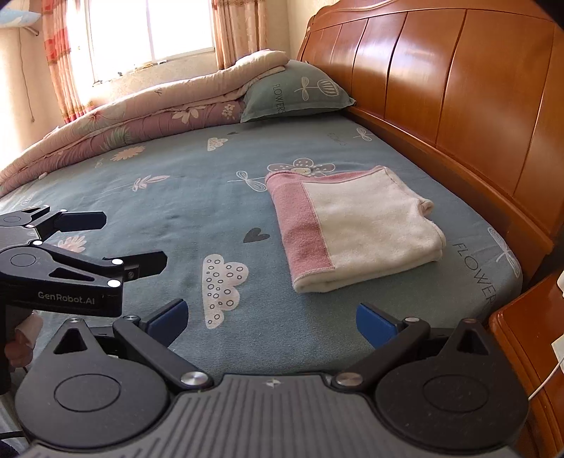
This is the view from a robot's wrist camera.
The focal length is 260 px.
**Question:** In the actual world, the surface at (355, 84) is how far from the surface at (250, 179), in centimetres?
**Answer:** 65.2 centimetres.

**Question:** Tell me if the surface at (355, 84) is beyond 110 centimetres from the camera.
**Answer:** Nope.

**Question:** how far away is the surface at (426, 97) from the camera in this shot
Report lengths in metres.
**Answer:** 0.506 metres.

